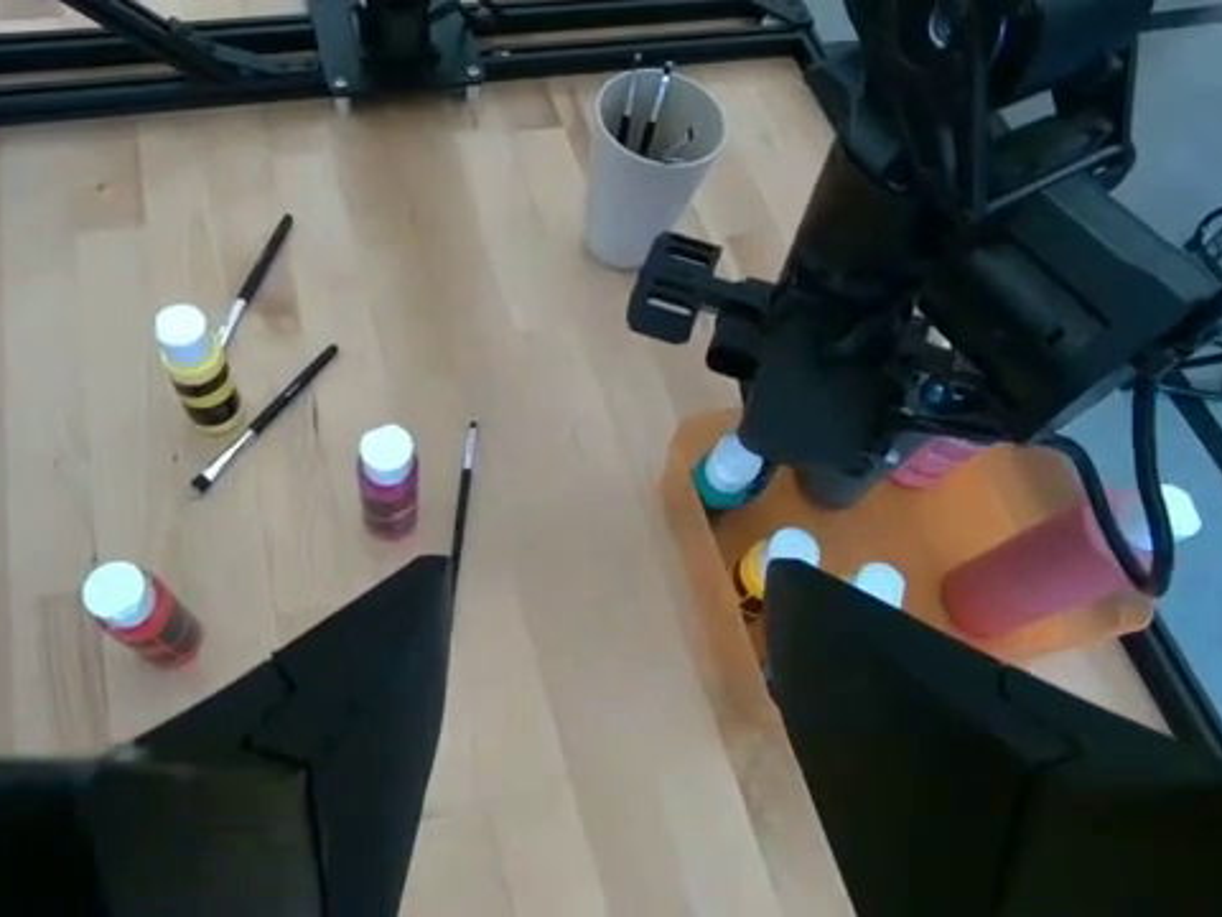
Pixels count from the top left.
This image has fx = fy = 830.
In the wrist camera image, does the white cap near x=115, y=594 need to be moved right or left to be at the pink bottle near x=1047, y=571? Right
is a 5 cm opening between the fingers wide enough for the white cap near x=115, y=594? Yes
